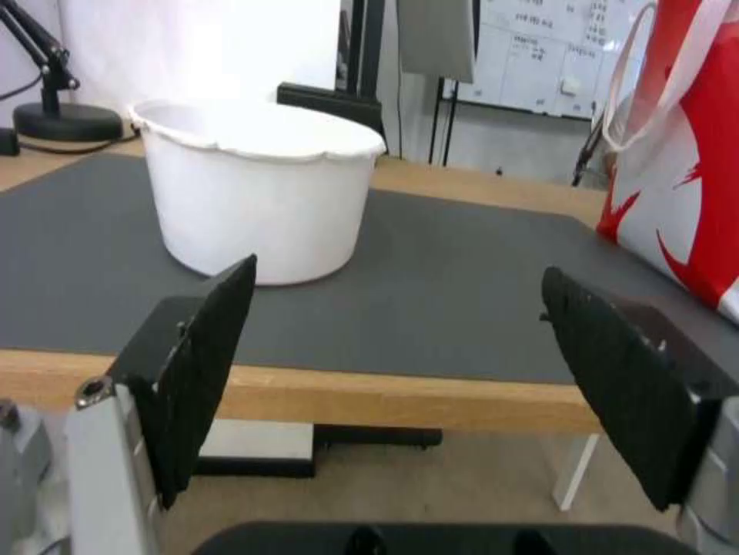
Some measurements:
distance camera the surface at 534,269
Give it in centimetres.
44.9 cm
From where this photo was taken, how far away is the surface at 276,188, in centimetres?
28.7 cm
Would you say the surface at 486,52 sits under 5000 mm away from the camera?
Yes
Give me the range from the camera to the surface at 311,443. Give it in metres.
1.149 m
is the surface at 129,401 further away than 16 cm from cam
No
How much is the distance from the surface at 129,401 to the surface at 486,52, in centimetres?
312.1 cm
